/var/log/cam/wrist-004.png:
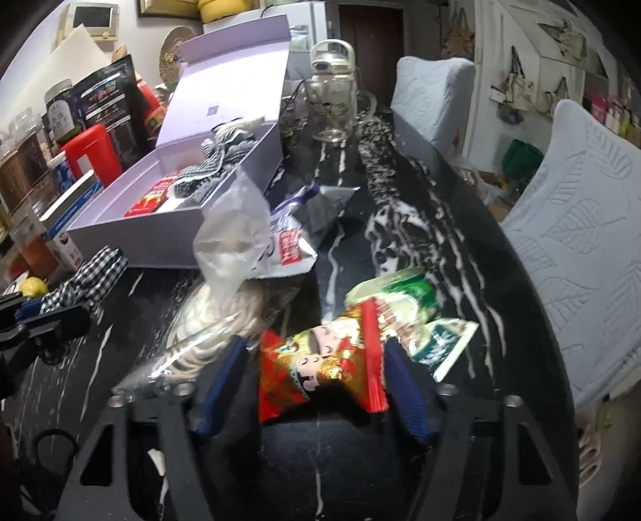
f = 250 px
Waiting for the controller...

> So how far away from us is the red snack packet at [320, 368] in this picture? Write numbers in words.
Ten centimetres
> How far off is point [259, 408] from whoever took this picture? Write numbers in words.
Eleven centimetres
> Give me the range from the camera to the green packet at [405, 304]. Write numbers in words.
Fourteen centimetres
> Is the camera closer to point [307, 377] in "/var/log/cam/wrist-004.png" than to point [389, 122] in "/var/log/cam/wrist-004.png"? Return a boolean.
True
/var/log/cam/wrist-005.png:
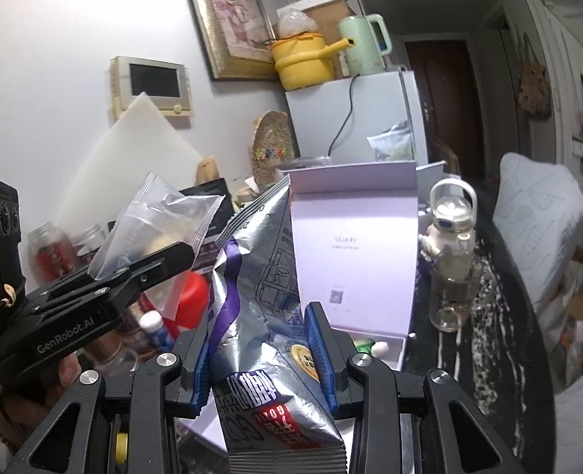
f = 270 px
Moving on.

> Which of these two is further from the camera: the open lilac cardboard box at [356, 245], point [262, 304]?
The open lilac cardboard box at [356, 245]
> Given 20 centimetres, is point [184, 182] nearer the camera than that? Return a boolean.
False
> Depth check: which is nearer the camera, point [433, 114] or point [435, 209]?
Point [435, 209]
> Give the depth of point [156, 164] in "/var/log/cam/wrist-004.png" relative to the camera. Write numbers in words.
Thirty-two centimetres
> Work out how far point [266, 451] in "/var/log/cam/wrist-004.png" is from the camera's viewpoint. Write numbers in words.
Ten centimetres
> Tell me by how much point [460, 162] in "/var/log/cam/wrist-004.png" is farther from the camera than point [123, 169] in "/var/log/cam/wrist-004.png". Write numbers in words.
One hundred sixteen centimetres
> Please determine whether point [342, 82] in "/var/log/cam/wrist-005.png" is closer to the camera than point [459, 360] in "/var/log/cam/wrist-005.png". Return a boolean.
False
